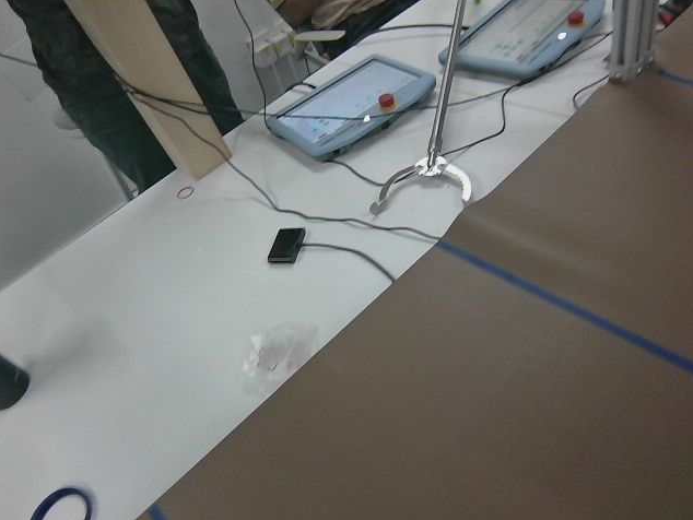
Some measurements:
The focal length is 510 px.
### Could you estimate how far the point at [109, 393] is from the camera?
~73.4 cm.

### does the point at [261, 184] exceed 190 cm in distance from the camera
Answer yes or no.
No.

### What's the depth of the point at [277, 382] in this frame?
~66.4 cm.

